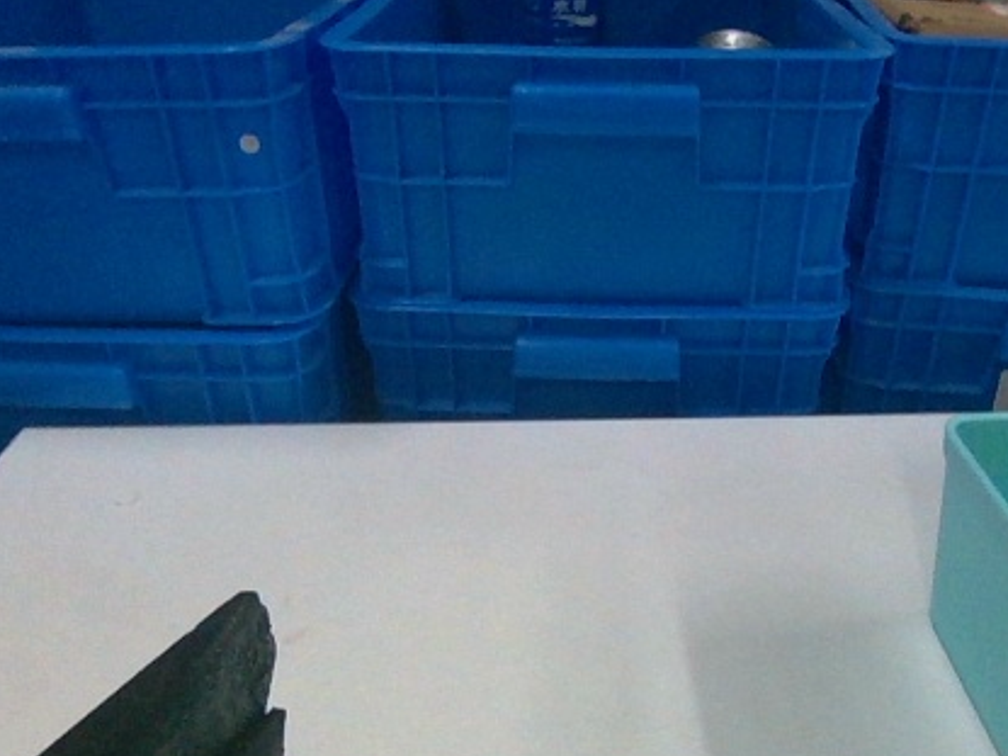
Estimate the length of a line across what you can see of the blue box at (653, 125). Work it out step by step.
Physical size ≈ 28.9 cm
Endpoints: (350, 122), (860, 128)
Size in the image = √((860 - 350)² + (128 - 122)²) = 510 px
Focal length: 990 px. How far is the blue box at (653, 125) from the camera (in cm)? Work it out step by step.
Depth = focal length · physical size / size in the image = 990 · 28.9 / 510 = 56.1 cm
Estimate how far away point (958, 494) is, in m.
0.397
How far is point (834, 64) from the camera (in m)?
0.536
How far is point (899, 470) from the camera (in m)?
0.552
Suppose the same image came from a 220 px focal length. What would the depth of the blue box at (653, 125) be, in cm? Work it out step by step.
Depth = focal length · physical size / size in the image = 220 · 28.9 / 510 = 12.5 cm
